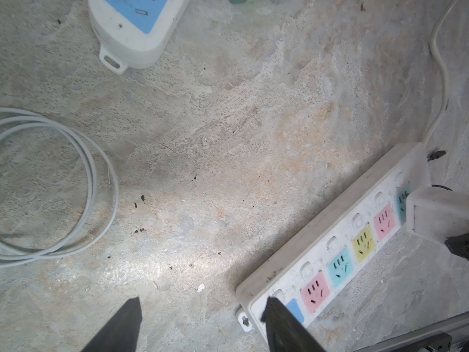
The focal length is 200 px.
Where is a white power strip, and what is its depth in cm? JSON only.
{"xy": [314, 265], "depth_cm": 21.0}
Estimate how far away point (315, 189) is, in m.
0.241
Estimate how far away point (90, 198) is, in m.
0.155
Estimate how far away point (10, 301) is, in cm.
14.8
